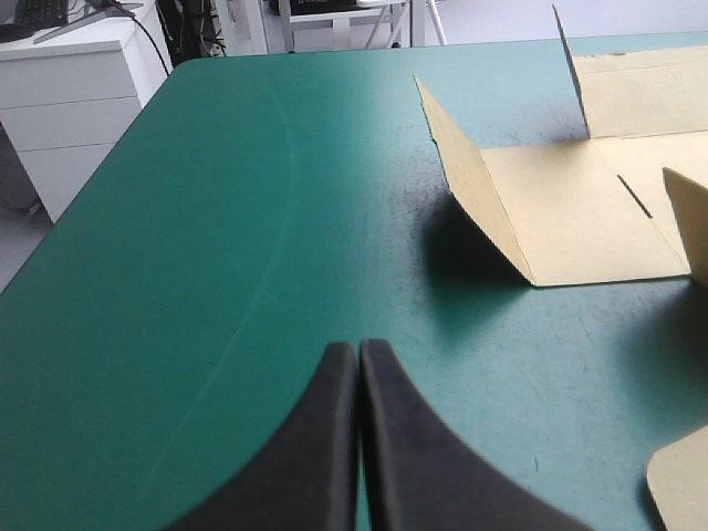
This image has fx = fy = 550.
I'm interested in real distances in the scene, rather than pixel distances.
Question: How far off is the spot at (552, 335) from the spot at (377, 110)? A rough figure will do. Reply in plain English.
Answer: The estimated distance from the spot at (552, 335) to the spot at (377, 110) is 13 inches.

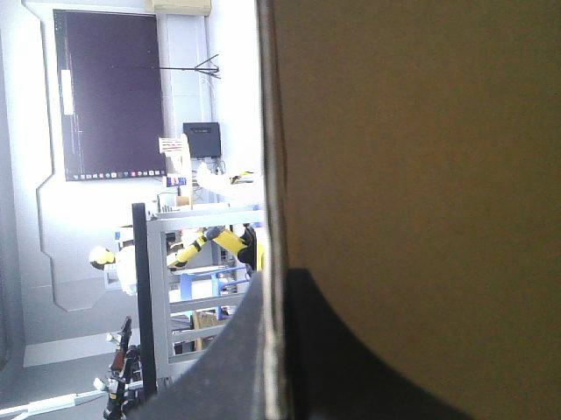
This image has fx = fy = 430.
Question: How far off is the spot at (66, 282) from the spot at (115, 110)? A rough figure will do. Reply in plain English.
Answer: The estimated distance from the spot at (66, 282) to the spot at (115, 110) is 72 inches.

